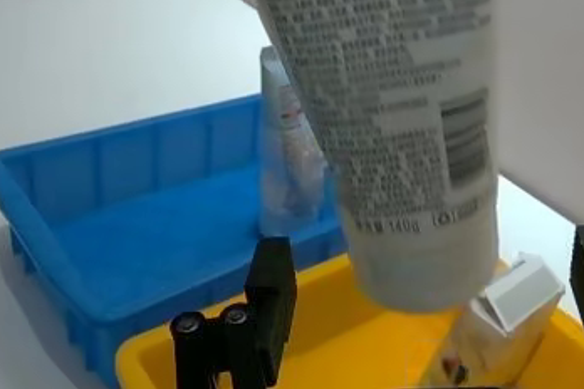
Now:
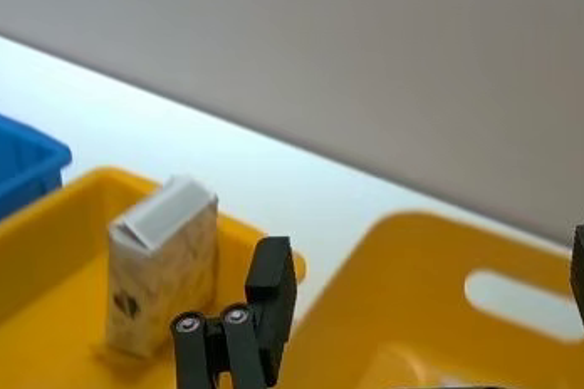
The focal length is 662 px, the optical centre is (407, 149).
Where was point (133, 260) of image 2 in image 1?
[483, 334]
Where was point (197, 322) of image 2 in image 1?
on the gripper
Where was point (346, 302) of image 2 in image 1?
out of view
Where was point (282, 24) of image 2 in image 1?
out of view
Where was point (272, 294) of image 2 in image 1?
on the gripper
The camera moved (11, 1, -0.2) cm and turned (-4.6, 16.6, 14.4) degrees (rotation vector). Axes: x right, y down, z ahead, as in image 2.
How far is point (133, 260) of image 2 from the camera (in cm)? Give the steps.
Match in image 1: (483, 334)
Lens distortion: small
Without the rotation = (483, 334) rotated by (4.6, -16.6, -14.4) degrees = (329, 278)
Parallax in x = 329 - 133 = 196 px
Pixels from centre = 329 - 407 = -78 px
Depth = (focal length · move right - pixels from centre · move ahead) / parallax = (662 · 11 - (-78) · (-0.2)) / 196 = (7282 - 15.6) / 196 = 7266.4 / 196 = 37.1 cm
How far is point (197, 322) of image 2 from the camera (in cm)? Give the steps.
Match in image 1: it moves with the camera, so can't triangulate
Depth by eye ≈ 15.3 cm
